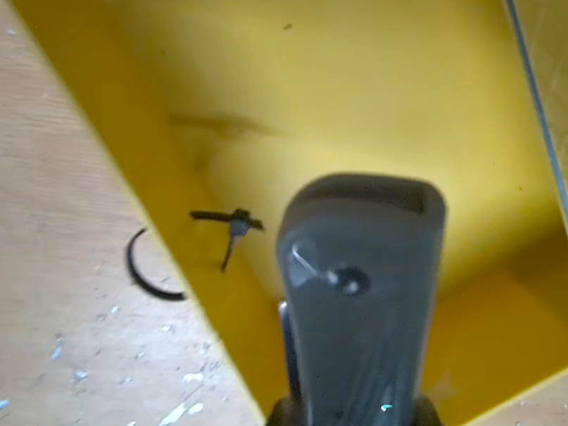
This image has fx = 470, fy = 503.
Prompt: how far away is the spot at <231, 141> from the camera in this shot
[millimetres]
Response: Around 197 mm.

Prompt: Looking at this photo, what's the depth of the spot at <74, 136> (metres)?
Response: Around 0.194 m.

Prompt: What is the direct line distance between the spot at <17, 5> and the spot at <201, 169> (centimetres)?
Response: Around 8.9 cm.

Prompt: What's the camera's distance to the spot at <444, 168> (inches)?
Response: Around 8.1 in.

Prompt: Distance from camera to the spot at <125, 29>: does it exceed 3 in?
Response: Yep.

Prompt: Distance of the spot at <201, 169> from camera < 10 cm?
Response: Nope.

